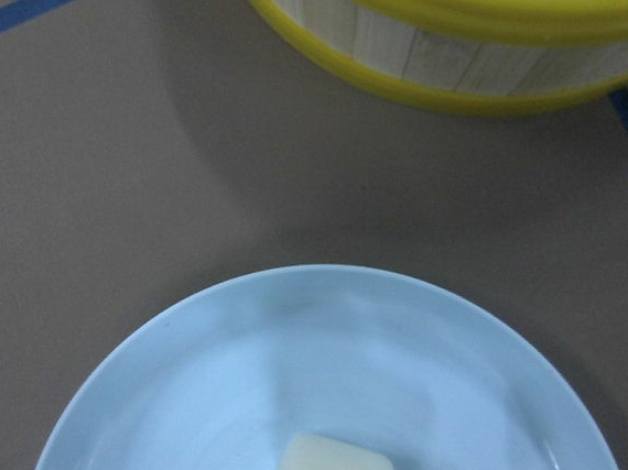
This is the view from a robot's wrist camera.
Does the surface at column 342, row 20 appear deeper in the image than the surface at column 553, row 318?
Nope.
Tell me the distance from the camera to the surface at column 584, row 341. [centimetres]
17.4 cm.
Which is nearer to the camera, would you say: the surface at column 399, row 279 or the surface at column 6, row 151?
The surface at column 399, row 279.
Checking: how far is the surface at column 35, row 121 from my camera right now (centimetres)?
19.2 cm.
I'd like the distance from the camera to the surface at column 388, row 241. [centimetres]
18.1 cm.
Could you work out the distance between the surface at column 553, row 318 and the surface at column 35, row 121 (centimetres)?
20.0 cm.
